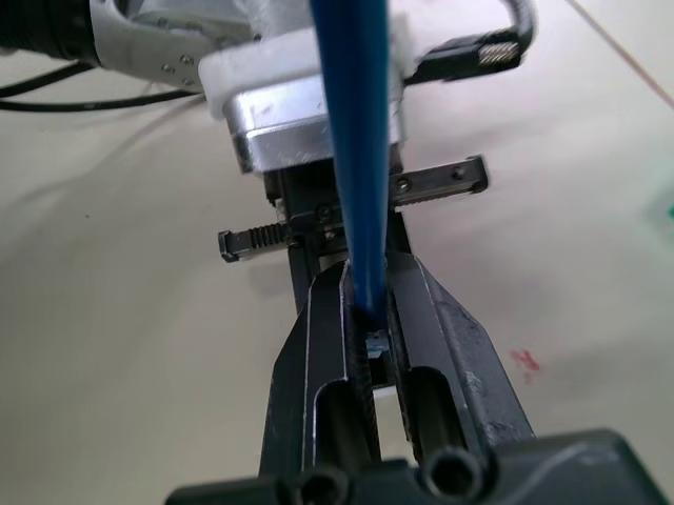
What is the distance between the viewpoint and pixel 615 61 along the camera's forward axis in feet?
0.854

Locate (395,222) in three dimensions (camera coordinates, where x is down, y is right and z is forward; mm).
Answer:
(-11, 24, 155)

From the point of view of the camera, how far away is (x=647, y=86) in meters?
0.251

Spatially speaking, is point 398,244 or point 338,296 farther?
point 398,244

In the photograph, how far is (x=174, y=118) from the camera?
0.246 meters

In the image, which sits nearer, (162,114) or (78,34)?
(78,34)

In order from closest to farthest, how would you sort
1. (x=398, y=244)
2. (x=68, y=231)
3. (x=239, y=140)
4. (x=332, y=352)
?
(x=332, y=352) → (x=239, y=140) → (x=398, y=244) → (x=68, y=231)

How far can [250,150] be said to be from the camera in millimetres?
99

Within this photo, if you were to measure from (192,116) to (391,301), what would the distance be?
0.216 m

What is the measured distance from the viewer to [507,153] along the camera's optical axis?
223 millimetres

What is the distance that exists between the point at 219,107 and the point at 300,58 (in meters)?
0.023

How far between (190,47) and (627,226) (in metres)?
0.220

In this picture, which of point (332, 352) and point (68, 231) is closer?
point (332, 352)

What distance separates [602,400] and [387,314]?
0.146 meters

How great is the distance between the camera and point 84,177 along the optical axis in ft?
0.751

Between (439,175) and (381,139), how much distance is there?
0.355 ft

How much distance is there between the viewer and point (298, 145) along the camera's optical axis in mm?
100

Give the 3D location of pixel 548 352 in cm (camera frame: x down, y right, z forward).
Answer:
(4.3, 9.3, 17.7)

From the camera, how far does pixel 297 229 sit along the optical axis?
0.142 metres

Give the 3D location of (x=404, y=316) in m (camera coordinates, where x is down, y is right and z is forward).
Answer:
(0.011, 0.012, 0.070)

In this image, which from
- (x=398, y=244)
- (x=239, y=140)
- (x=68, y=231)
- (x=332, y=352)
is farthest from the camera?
(x=68, y=231)

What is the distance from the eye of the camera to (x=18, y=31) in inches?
6.82
